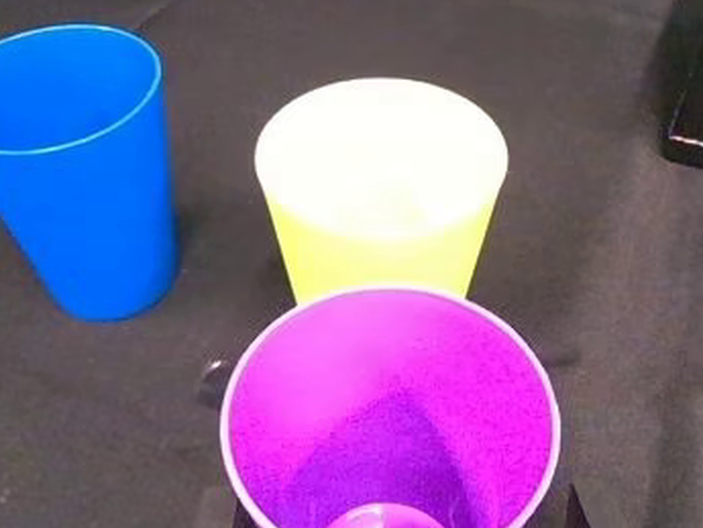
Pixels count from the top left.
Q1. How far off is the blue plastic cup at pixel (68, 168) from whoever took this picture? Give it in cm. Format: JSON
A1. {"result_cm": 21.7}

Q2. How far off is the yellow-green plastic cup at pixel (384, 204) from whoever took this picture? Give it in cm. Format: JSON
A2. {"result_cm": 24.5}

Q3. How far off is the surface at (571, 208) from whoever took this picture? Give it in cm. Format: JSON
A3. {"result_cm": 30.9}

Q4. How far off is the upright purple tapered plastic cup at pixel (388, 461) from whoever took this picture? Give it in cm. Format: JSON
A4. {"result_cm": 20.9}

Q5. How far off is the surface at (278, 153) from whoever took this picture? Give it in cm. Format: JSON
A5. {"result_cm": 21.2}

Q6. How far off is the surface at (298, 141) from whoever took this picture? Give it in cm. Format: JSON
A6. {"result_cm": 22.0}

